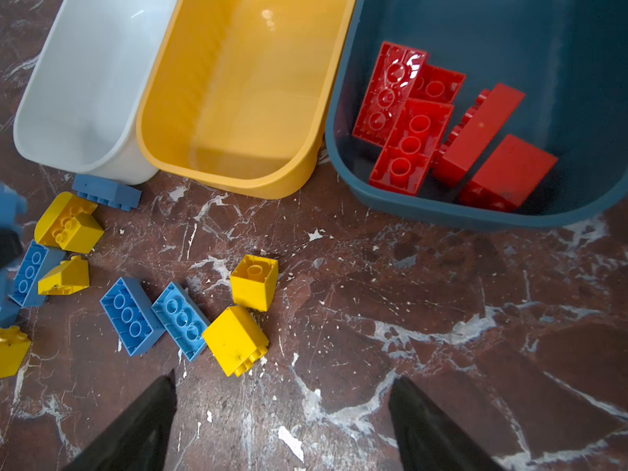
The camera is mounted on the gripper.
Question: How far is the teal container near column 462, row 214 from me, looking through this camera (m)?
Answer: 0.16

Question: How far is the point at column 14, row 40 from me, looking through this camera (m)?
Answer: 0.38

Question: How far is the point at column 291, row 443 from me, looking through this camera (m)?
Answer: 0.21

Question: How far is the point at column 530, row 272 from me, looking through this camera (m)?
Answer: 0.21

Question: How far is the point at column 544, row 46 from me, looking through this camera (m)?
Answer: 0.24

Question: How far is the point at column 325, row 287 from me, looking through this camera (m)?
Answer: 0.23

